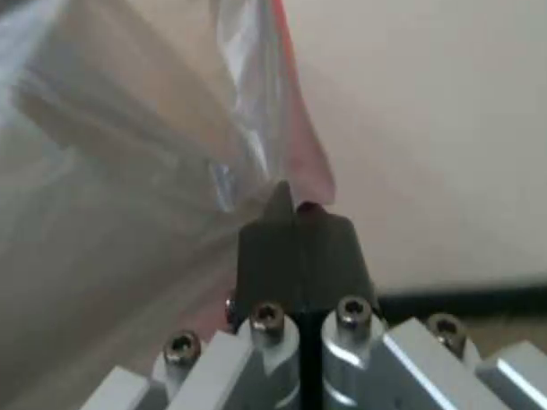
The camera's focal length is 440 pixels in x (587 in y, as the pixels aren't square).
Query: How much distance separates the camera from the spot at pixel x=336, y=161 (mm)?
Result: 654 millimeters
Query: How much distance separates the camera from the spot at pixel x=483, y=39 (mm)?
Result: 550 millimeters
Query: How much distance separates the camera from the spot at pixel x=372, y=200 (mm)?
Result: 674 millimeters
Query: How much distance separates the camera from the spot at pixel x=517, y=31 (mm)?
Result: 539 millimeters
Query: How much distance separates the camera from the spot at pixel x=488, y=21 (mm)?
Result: 540 millimeters
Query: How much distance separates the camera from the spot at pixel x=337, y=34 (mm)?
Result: 575 millimeters
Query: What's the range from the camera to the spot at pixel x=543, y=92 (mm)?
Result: 566 millimeters
